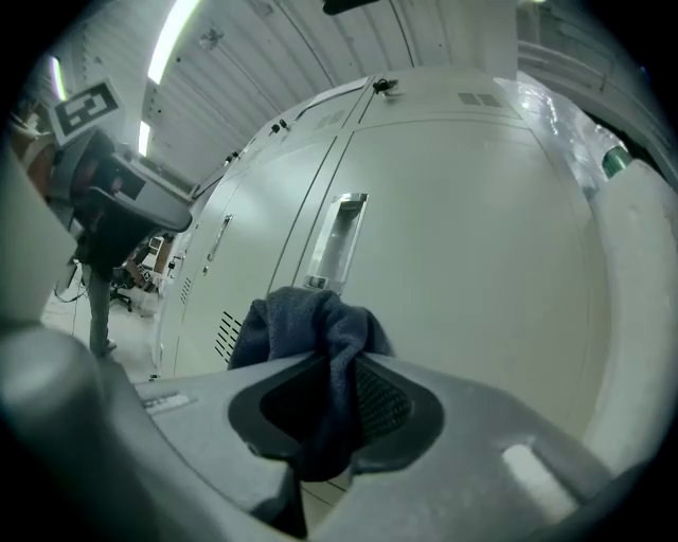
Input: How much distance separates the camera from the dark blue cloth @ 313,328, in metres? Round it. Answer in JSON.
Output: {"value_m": 0.11}
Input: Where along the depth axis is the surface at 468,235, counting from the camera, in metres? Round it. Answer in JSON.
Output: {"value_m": 0.10}
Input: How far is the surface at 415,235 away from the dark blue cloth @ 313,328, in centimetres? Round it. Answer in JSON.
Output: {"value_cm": 11}
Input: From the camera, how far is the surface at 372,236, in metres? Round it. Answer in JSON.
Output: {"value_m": 0.14}
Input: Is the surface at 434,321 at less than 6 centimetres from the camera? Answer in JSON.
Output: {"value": false}
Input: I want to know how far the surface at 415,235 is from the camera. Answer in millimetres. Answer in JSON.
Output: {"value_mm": 119}
